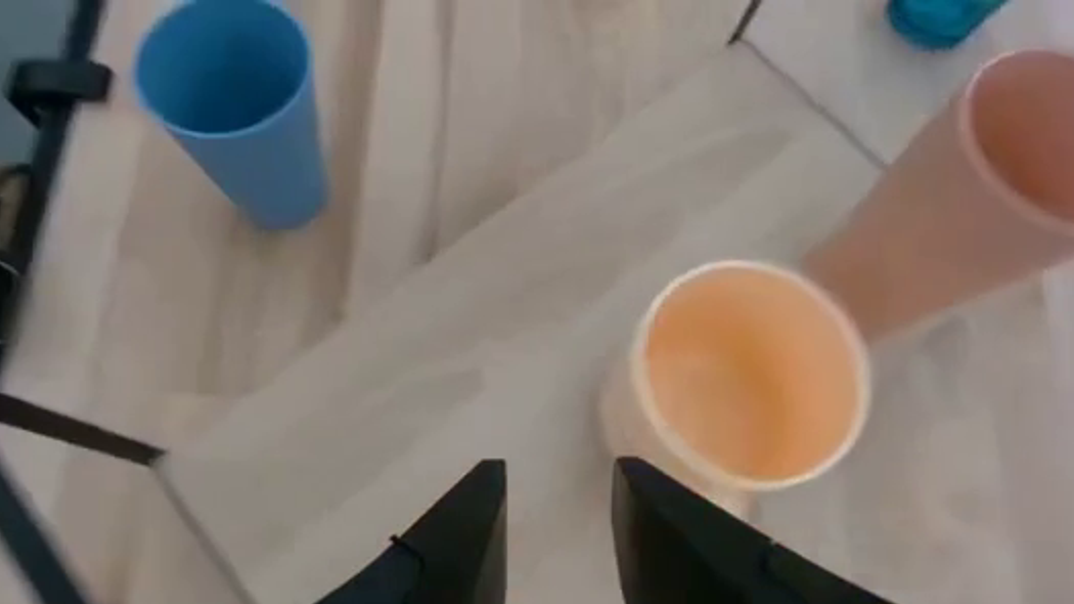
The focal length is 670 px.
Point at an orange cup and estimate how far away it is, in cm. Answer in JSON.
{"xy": [989, 201], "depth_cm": 22.5}
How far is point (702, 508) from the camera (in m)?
0.084
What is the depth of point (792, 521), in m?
0.355
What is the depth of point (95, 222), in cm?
39.0
